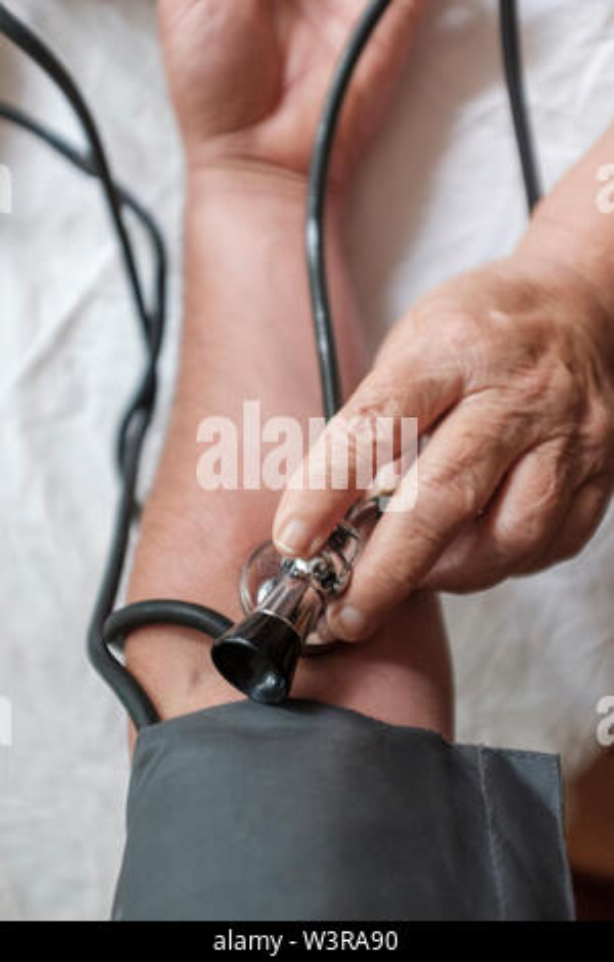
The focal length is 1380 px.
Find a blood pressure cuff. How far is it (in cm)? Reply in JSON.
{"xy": [334, 821], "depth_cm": 48.5}
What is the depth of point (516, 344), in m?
0.591
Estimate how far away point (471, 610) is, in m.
0.705
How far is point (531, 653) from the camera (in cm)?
70.1
